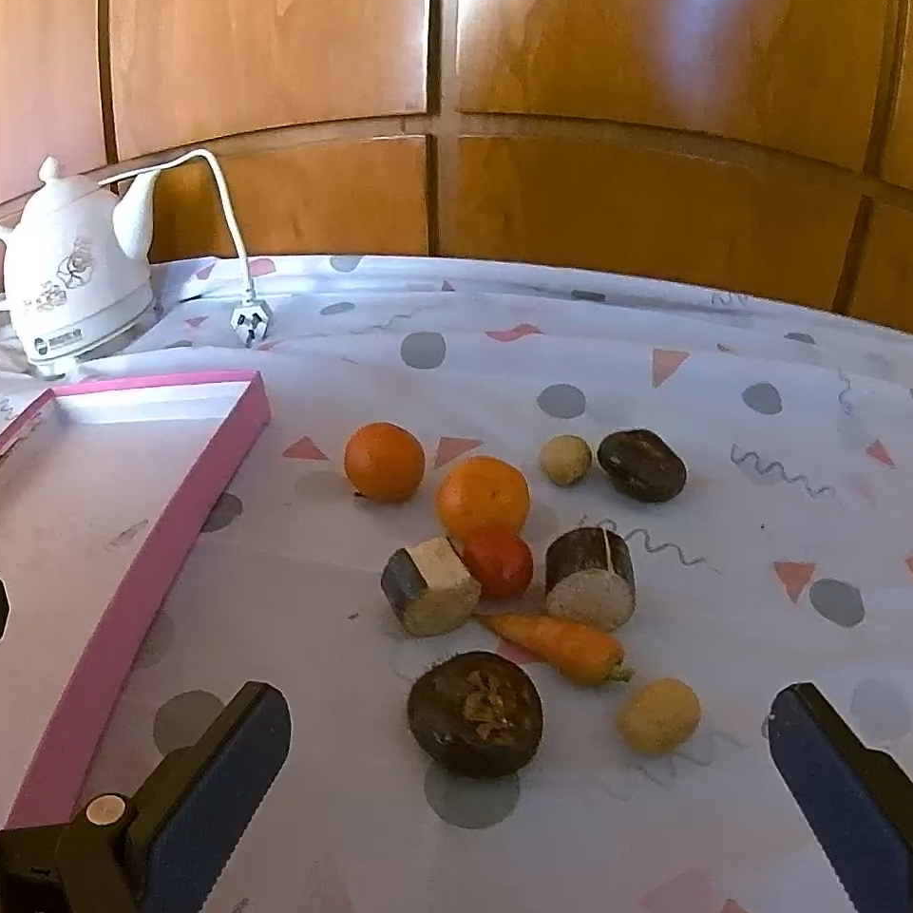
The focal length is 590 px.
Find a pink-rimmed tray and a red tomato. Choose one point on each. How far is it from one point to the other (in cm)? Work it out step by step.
Pink-rimmed tray: pixel (199, 496), depth ≈ 24.4 cm
Red tomato: pixel (499, 562), depth ≈ 22.7 cm
Difference across the image ≈ 14.6 cm
Depth difference = 24.4 - 22.7 = 1.7 cm
Total distance = sqrt(difference across the image^2 + depth difference^2) = sqrt(14.6^2 + 1.7^2) = 14.7 cm
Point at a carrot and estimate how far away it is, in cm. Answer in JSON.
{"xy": [562, 643], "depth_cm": 20.6}
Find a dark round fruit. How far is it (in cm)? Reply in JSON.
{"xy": [477, 712], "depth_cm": 17.2}
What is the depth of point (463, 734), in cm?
16.7
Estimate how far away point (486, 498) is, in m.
0.25
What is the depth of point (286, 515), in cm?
26.4
